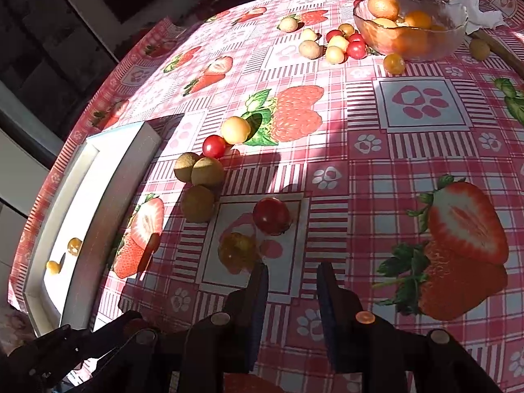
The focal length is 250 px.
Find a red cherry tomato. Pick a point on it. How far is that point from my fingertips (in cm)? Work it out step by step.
Where the fingertips would meet: at (292, 277), depth ≈ 12.9 cm
Red cherry tomato: at (272, 215), depth ≈ 14.7 cm
Forward = object depth − fingertip depth = 14.7 − 12.9 = 1.8 cm
Right of the fingertips ≈ -1.2 cm
Down from the fingertips ≈ -3.2 cm
Total distance = √(forward² + right² + down²) = √(1.8² + (-1.2)² + (-3.2)²) = 3.9 cm
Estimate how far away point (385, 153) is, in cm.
16.1
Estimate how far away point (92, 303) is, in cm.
18.2
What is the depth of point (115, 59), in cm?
139.9
